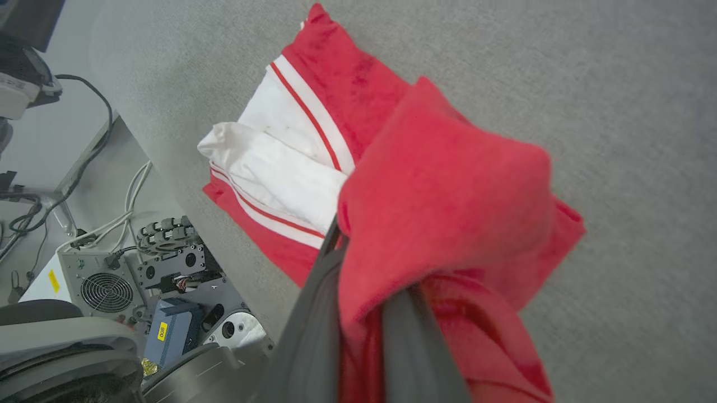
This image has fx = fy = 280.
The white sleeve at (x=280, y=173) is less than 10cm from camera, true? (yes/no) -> no
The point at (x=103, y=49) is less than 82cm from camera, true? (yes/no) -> yes
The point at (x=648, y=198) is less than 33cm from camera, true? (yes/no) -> yes
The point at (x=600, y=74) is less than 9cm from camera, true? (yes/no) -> no
